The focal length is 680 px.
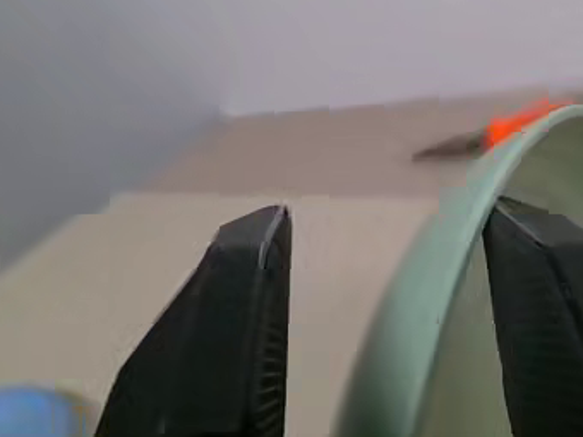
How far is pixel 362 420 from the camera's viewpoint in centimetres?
8.3

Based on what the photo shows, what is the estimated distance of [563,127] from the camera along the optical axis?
123 millimetres

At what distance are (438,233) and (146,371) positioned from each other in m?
0.047

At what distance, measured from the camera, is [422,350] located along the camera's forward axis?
8.2 centimetres

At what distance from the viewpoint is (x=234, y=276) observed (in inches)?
2.92

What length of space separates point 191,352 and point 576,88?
0.631 metres

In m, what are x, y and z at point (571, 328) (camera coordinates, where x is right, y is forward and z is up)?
(0.028, 0.067, -0.011)

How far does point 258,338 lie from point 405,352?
24mm

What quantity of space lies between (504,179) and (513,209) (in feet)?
0.034

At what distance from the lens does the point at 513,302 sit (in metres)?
0.082

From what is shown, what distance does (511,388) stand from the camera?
8.3 cm

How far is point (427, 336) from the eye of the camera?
0.083 metres

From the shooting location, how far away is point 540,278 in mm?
74

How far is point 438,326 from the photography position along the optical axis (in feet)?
0.275

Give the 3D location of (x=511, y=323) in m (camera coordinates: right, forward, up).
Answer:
(0.027, 0.083, -0.013)

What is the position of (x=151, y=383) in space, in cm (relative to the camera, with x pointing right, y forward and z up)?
(-1.3, 6.6, -1.6)
